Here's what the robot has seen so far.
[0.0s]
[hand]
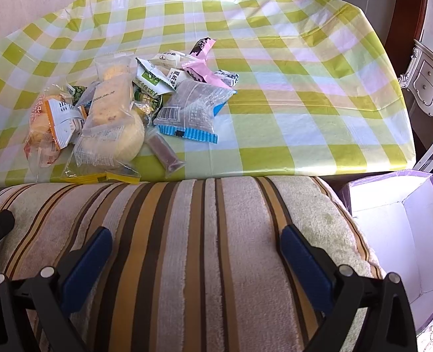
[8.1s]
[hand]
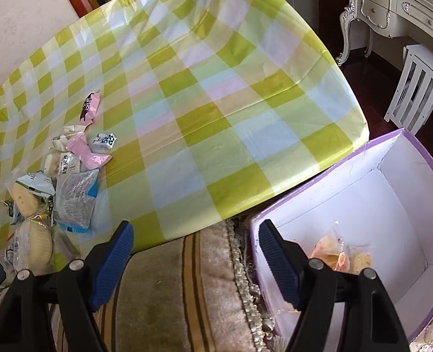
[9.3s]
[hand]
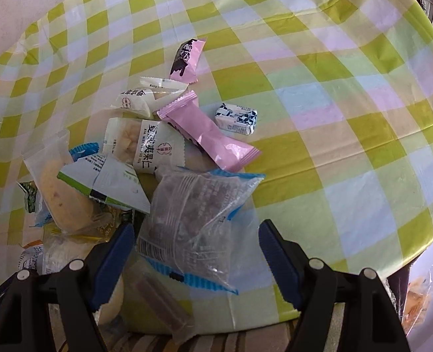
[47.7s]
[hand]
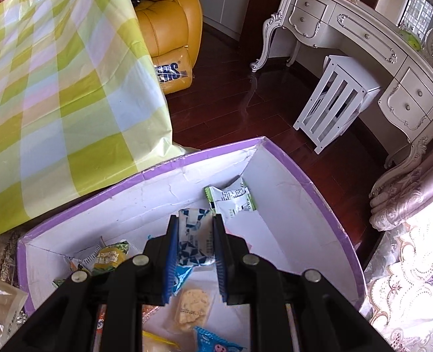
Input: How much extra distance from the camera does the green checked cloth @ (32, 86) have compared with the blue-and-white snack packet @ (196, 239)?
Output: Approx. 66 mm
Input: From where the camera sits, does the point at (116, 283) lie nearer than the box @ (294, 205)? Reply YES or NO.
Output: YES
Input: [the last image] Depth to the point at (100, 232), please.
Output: Approx. 219 mm
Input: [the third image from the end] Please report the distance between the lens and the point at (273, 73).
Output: Approx. 261 mm
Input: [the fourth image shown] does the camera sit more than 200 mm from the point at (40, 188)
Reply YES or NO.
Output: NO
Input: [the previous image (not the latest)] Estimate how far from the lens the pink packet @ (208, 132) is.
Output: Approx. 151 mm
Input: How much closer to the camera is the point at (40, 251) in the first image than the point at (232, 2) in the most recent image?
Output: 1250 mm
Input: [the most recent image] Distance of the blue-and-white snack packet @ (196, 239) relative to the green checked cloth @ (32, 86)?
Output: Approx. 304 mm
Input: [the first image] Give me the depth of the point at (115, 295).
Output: Approx. 78 mm
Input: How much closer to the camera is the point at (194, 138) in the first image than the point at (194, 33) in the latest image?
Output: 631 mm
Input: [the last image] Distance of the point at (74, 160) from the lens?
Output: Approx. 147 mm
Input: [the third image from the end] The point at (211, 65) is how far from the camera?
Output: Approx. 303 mm
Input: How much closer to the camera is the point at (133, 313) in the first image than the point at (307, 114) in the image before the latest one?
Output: 102 mm
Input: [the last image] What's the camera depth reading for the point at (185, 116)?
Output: Approx. 1017 mm
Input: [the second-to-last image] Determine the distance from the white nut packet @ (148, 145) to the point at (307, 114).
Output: Approx. 149 mm
